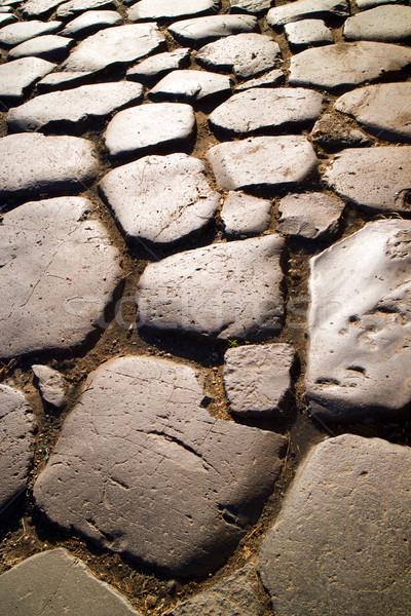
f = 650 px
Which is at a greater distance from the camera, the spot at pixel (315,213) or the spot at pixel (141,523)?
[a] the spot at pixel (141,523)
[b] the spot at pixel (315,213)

[b] the spot at pixel (315,213)

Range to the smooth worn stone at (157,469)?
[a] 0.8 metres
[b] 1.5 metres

[b] 1.5 metres

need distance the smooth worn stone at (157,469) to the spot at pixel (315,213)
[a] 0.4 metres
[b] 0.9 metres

[b] 0.9 metres

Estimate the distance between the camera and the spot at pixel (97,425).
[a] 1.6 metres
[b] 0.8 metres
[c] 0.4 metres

[a] 1.6 metres

